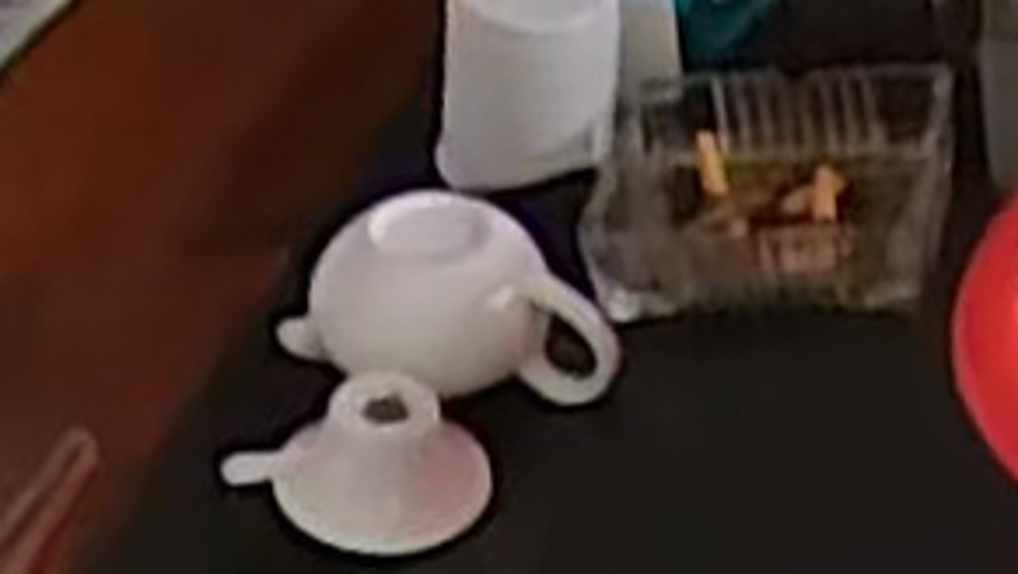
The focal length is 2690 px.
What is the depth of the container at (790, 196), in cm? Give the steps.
Edge pixels: (586, 203), (953, 187)
Physical size ≈ 13.2 cm
Size in pixels = √((953 − 586)² + (203 − 187)²) = 367 px
Depth = focal length × physical size ÷ size in pixels = 2690 × 13.2 ÷ 367 = 96.8 cm
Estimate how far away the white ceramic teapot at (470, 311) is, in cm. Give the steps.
Edge pixels: (310, 274), (621, 348)
Physical size ≈ 10.6 cm
Size in pixels = √((621 − 310)² + (348 − 274)²) = 320 px
Depth = focal length × physical size ÷ size in pixels = 2690 × 10.6 ÷ 320 = 89.1 cm
